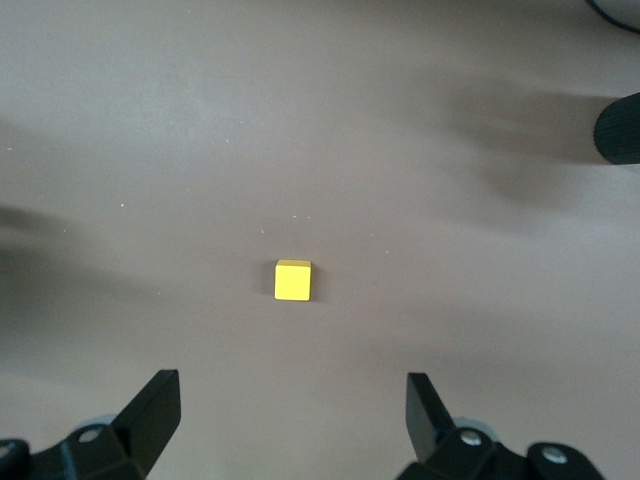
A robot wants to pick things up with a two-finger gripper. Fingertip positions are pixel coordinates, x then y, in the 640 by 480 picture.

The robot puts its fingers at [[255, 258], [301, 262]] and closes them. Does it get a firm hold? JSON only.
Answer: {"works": false, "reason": "finger_hits_object"}

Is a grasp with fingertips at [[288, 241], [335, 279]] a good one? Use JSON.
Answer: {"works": false, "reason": "slips"}

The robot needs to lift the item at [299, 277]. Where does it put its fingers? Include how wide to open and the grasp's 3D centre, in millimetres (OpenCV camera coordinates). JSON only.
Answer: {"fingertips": [[271, 277], [317, 279]], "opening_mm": 69, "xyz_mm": [-42, 55, 586]}

